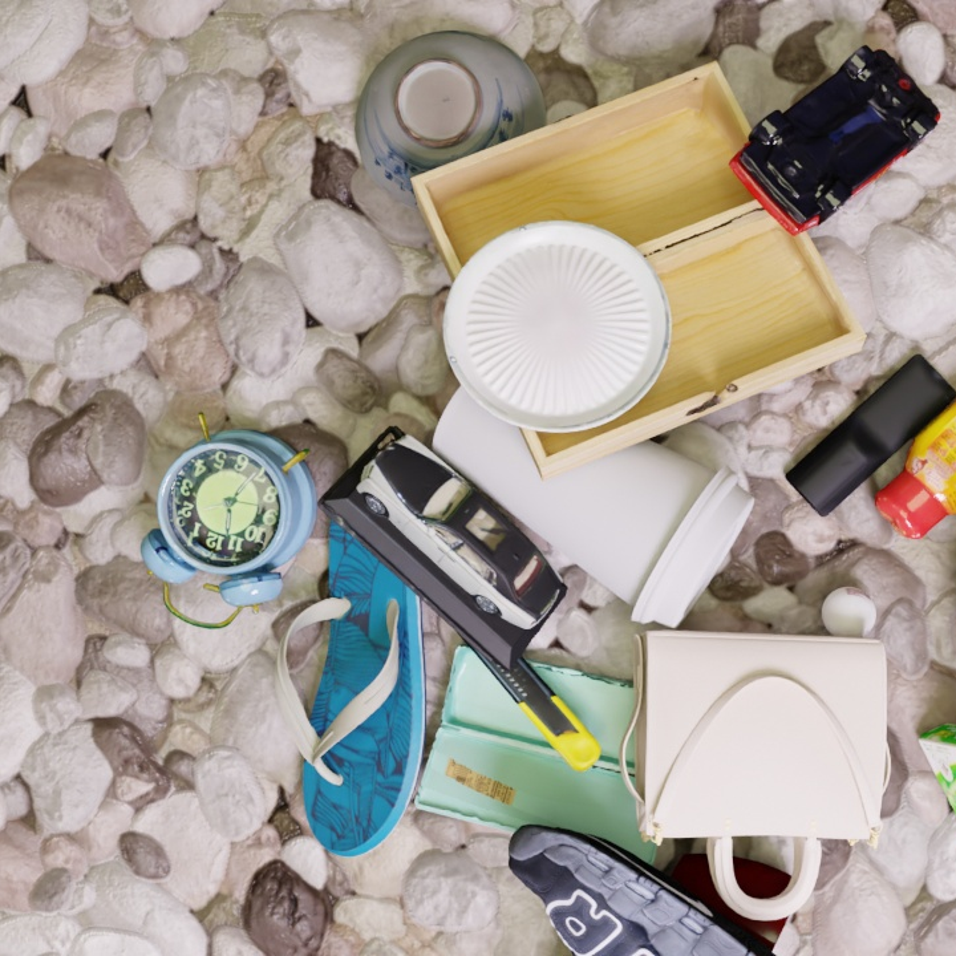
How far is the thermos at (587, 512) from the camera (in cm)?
90.1
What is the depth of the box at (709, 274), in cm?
88.1
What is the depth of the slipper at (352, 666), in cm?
92.0
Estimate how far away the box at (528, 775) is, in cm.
93.4
